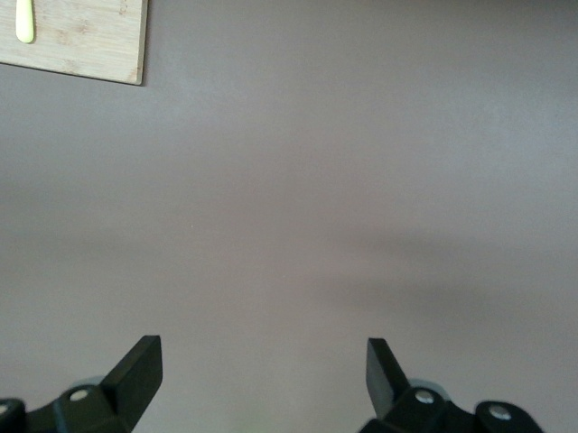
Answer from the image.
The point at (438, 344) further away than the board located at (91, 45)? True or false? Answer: True
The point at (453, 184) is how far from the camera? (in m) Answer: Around 0.54 metres
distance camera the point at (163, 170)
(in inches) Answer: Around 22 inches
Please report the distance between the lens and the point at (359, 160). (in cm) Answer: Around 53 centimetres
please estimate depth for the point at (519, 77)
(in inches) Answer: Around 20 inches
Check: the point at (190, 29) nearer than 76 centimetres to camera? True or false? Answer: True
